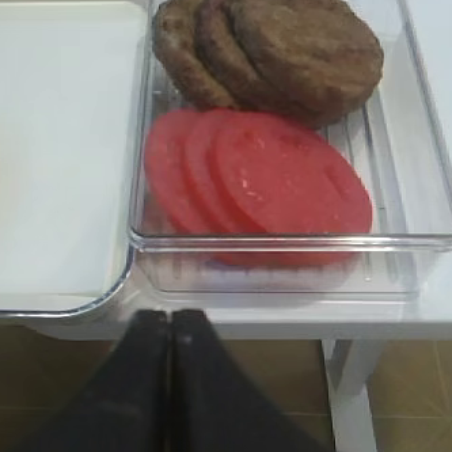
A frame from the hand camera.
Measured from the fingertips in the gripper frame, the brown patty at (196, 83) lies 1.4 cm right, 1.8 cm up and 22.6 cm forward.
